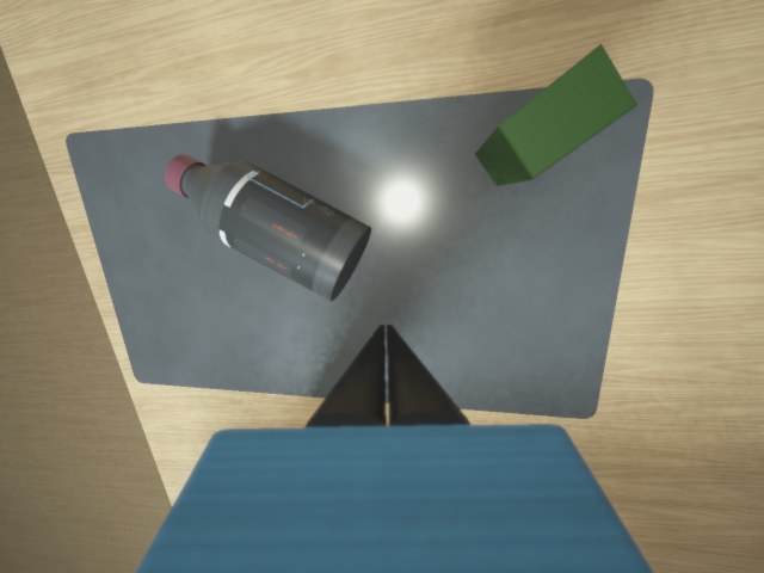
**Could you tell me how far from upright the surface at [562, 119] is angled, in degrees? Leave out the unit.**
90

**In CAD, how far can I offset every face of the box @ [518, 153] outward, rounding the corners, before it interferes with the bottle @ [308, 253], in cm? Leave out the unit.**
9

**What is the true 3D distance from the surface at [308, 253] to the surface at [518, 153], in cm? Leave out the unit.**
13

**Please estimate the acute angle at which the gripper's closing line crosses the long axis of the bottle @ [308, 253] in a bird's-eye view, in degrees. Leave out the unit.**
28

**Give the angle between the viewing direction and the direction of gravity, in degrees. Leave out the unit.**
19

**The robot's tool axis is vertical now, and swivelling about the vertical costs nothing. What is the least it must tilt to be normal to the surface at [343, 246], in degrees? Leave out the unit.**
33

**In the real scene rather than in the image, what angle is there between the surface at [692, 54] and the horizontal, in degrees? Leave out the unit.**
0

